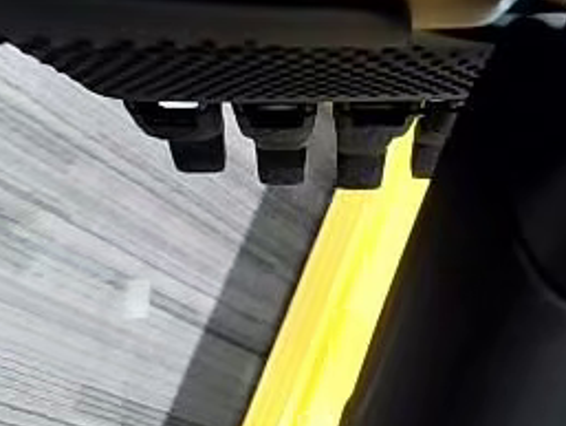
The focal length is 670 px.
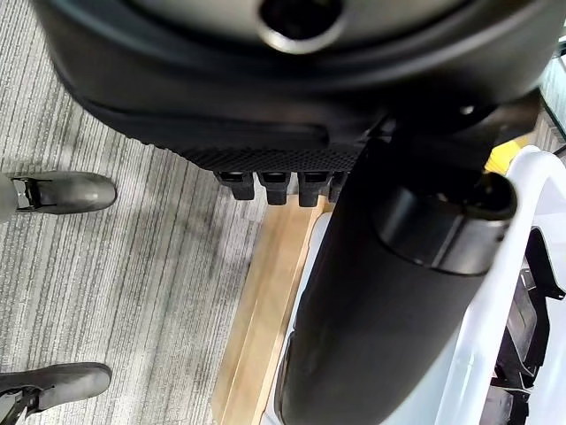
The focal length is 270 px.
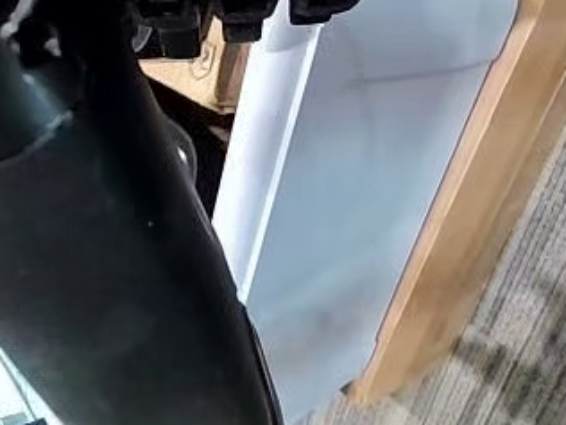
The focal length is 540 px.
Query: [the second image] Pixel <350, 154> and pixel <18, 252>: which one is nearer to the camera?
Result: pixel <350, 154>
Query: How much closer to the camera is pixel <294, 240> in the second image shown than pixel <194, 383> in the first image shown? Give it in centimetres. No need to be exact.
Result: 21 centimeters
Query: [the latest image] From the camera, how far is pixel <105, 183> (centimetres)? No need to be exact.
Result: 7 centimeters
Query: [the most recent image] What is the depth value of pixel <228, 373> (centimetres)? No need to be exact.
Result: 9 centimeters
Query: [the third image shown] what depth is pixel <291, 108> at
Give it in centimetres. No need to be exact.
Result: 30 centimeters
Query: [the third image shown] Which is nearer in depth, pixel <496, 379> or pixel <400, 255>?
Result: pixel <400, 255>
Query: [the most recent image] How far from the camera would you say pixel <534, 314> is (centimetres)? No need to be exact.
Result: 69 centimeters
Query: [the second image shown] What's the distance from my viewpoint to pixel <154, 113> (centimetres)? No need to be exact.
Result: 6 centimeters
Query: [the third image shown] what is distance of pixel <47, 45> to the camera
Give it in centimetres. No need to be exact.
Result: 6 centimeters
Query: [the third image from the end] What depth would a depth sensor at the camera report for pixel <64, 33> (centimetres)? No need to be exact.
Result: 7 centimeters
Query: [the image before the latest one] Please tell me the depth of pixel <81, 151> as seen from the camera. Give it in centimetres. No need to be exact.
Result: 45 centimeters
